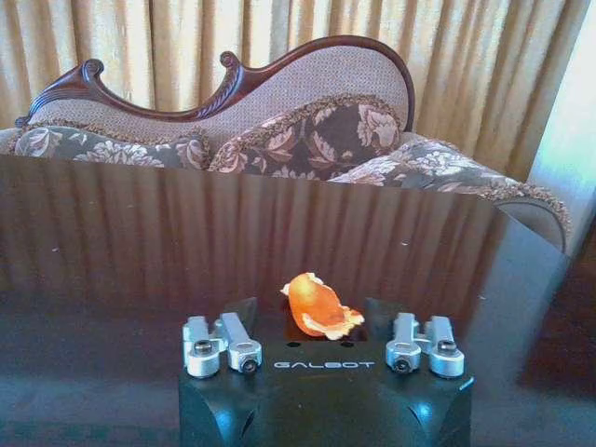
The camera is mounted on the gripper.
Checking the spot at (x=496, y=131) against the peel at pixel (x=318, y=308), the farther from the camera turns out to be the spot at (x=496, y=131).
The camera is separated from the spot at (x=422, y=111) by 7.0 feet.
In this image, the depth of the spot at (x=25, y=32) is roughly 6.3 feet.
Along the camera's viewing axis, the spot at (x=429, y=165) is 3.7 feet out.
